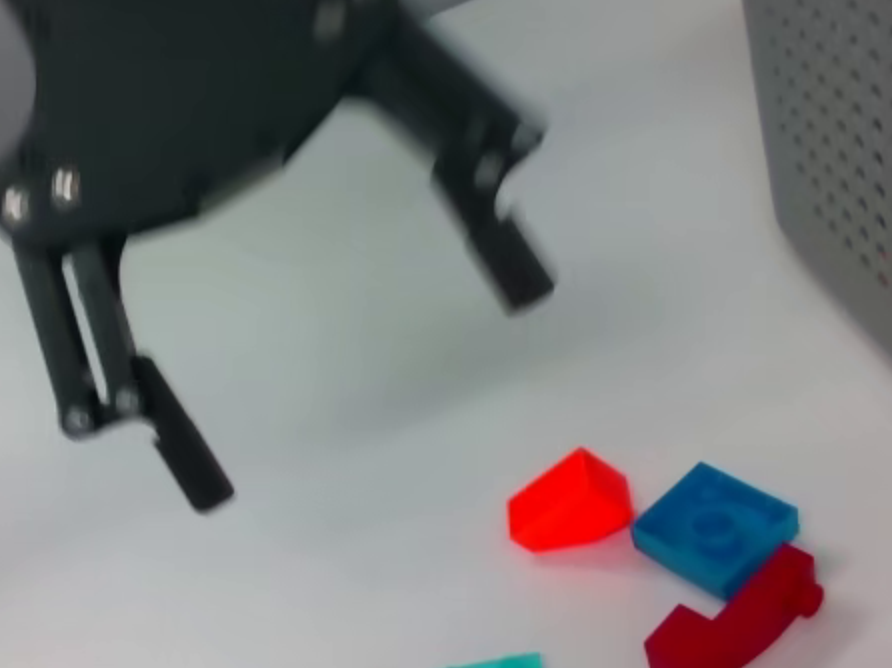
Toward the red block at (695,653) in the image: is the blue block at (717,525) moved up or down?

down

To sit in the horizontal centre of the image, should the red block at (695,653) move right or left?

left

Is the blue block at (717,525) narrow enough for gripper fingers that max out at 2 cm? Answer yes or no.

no

